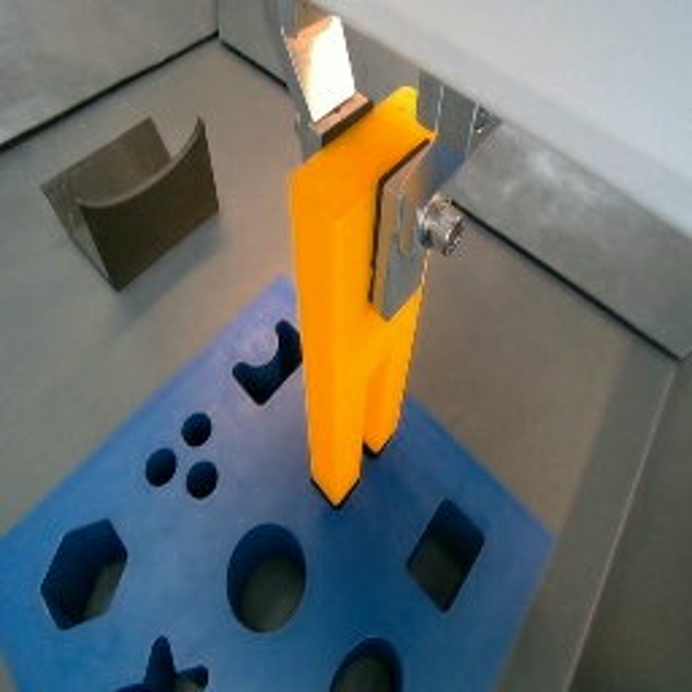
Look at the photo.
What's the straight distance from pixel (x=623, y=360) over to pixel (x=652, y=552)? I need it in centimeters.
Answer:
14.2
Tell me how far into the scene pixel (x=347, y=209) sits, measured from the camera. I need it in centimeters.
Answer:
11.1
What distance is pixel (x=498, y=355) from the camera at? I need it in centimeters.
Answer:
35.8
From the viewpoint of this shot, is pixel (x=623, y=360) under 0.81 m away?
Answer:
yes
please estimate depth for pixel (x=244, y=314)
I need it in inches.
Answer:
12.1
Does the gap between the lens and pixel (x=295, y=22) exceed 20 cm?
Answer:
no
